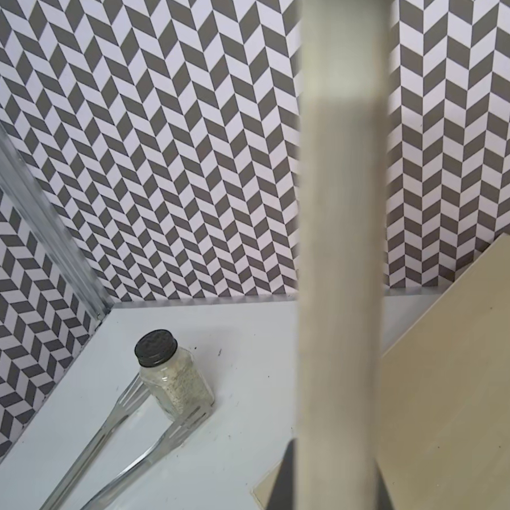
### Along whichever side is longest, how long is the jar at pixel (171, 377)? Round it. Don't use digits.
Four inches.

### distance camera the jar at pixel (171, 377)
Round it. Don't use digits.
Seventeen inches.

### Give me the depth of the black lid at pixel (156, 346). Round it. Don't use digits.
Seventeen inches.

